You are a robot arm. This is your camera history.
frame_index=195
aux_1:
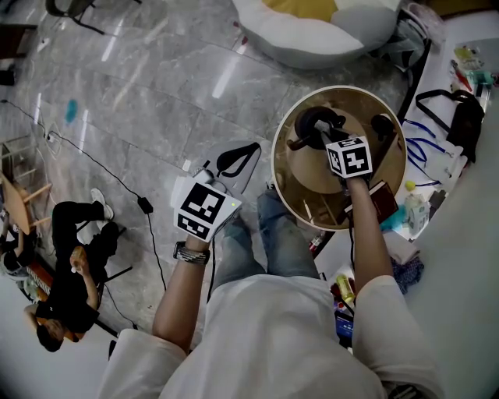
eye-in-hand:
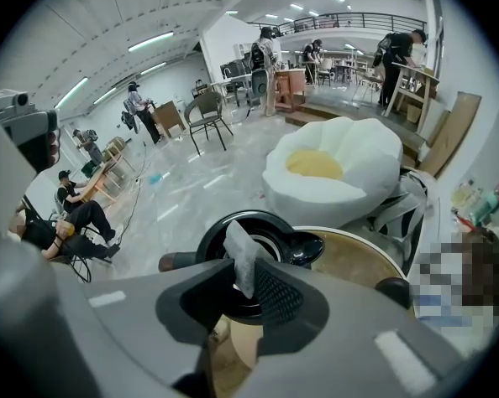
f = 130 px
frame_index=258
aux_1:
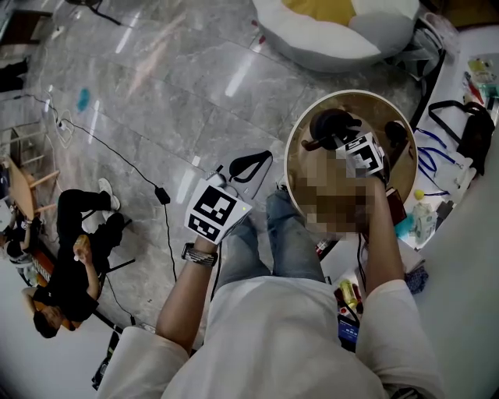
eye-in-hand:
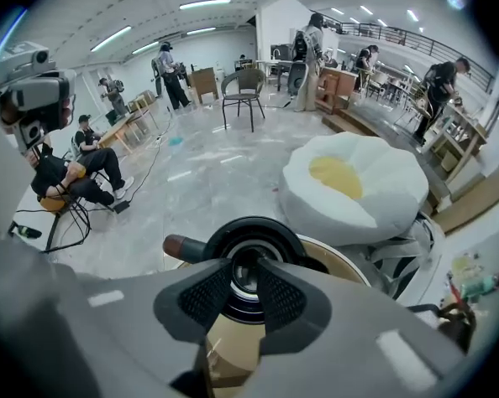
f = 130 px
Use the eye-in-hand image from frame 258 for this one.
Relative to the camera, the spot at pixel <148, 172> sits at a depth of 1.20 meters.
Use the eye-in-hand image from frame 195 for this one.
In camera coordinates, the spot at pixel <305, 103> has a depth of 1.79 meters.
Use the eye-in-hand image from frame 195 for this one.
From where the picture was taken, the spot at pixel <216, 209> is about 1.00 meters away.
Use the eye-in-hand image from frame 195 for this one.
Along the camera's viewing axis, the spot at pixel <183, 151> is 1.84 meters out.
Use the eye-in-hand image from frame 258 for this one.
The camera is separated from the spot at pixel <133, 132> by 1.68 meters.
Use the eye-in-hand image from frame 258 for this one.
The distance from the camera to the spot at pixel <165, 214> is 0.91 meters.
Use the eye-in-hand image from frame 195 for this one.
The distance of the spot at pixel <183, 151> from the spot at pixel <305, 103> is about 2.22 meters.
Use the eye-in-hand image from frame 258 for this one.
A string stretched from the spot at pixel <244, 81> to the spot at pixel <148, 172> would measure 1.65 meters.
